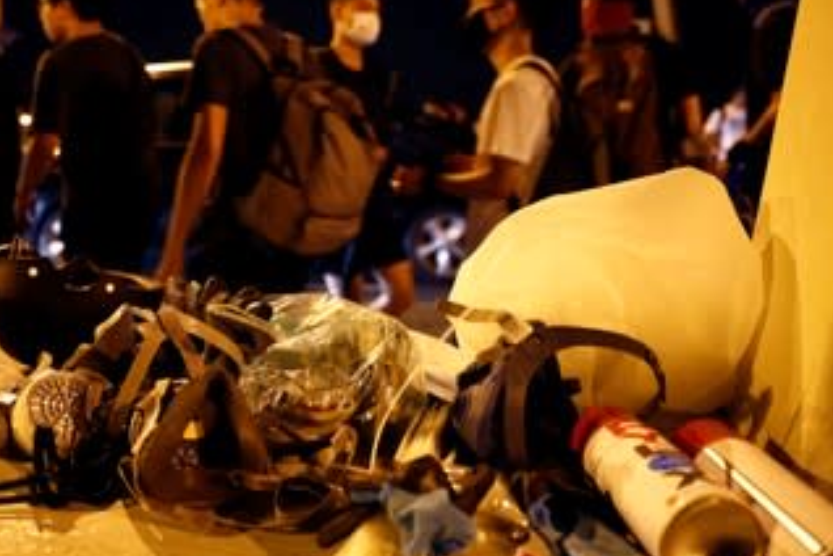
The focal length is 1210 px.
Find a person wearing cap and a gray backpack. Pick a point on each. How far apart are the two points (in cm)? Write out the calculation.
Person wearing cap: at (378, 106), depth ≈ 348.2 cm
Gray backpack: at (310, 158), depth ≈ 310.6 cm
Difference in the image plane ≈ 26.5 cm
Depth difference = 348.2 - 310.6 = 37.6 cm
Total distance = √(difference in the image plane² + depth difference²) = √(26.5² + 37.6²) = 46.0 cm
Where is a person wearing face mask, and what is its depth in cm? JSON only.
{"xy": [226, 137], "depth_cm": 310.7}
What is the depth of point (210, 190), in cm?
315.1
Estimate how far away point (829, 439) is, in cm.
169.3
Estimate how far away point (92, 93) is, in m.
3.296
